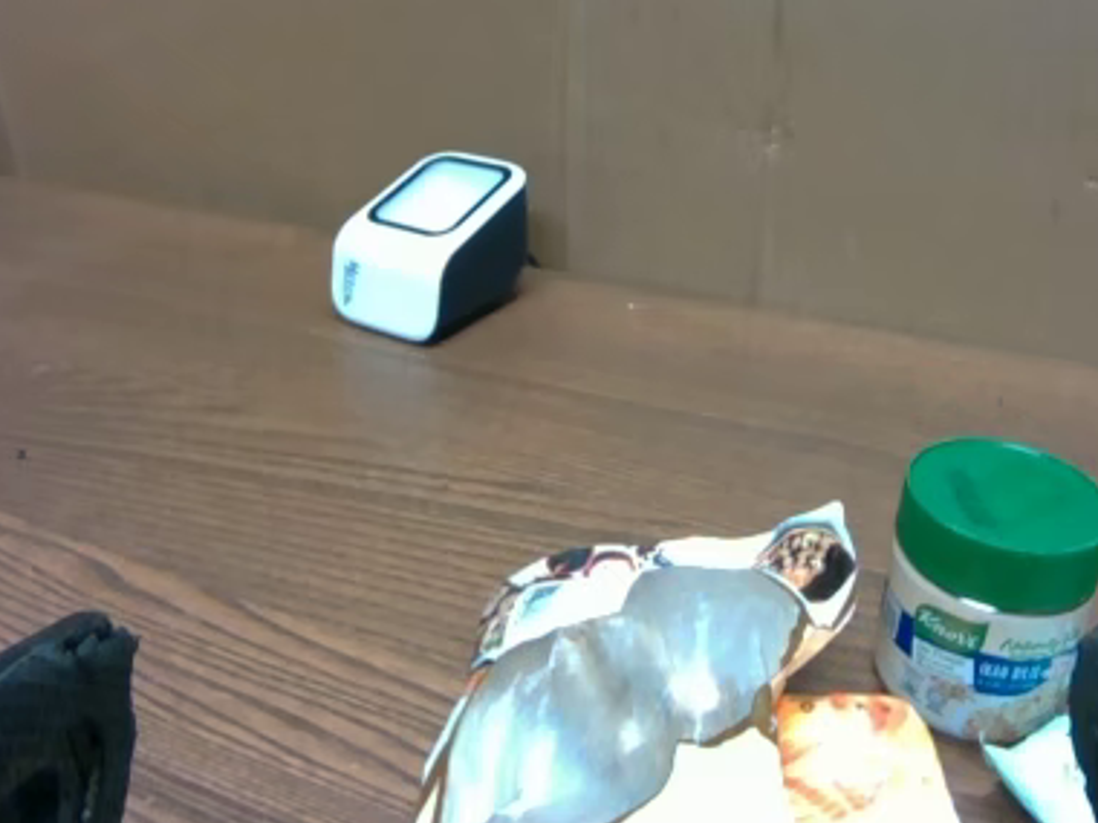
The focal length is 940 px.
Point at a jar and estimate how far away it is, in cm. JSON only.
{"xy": [1001, 515], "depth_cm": 29.8}
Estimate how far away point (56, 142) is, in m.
0.938
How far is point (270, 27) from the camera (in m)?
0.751
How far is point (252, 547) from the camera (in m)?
0.403
